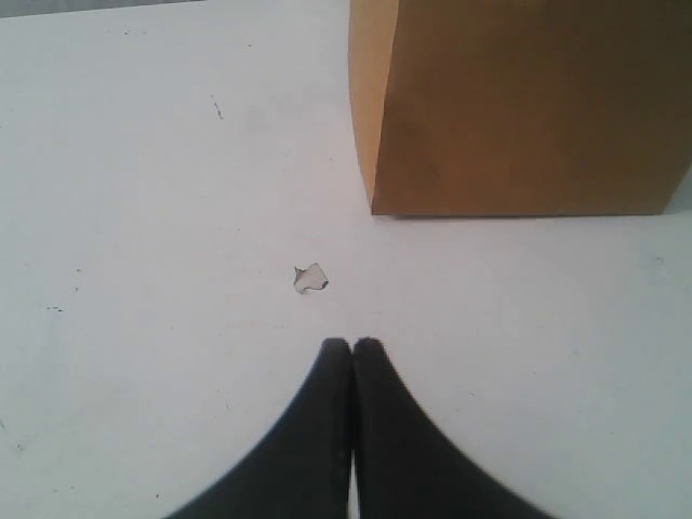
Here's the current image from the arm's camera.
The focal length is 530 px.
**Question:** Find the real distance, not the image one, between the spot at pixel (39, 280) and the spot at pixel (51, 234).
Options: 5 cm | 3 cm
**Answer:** 5 cm

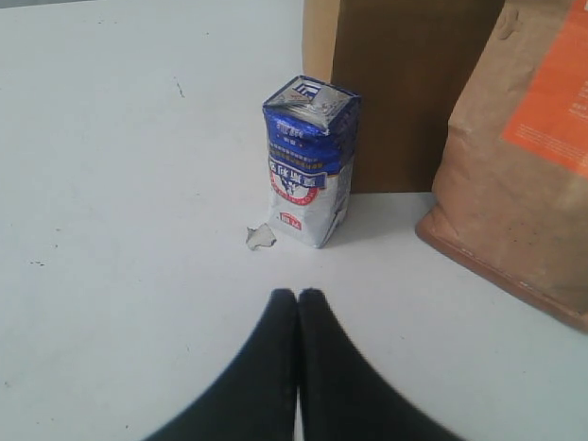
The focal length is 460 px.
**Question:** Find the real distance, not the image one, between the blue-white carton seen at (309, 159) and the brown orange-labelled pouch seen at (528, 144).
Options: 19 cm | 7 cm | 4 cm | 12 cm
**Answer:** 12 cm

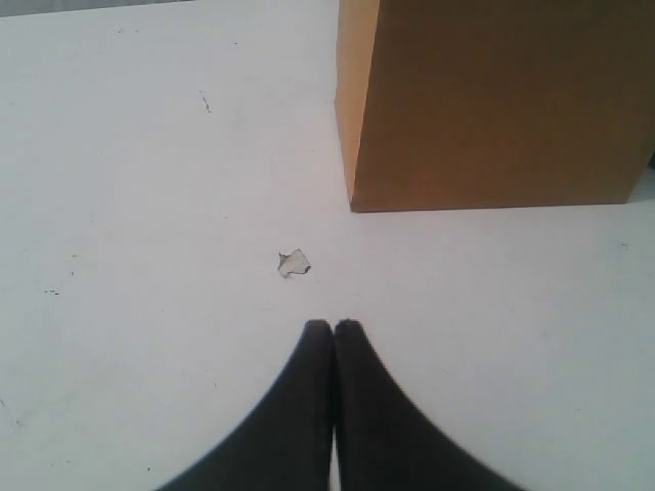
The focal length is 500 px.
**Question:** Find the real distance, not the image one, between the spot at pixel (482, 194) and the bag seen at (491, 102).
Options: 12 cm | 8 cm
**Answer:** 8 cm

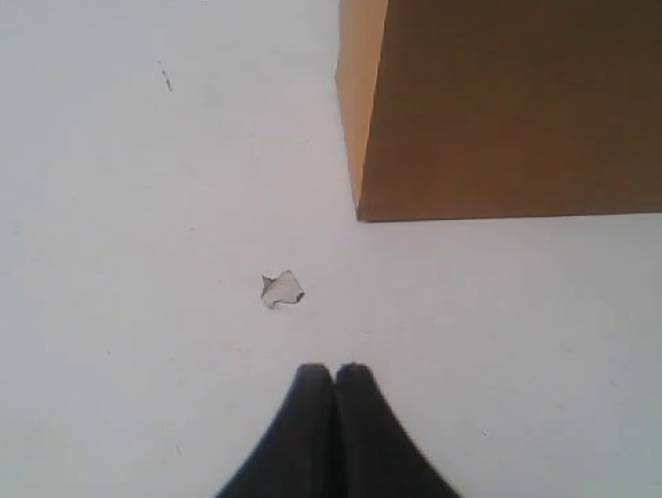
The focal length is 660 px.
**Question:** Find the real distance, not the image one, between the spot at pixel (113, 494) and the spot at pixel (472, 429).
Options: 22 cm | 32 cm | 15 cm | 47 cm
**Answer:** 15 cm

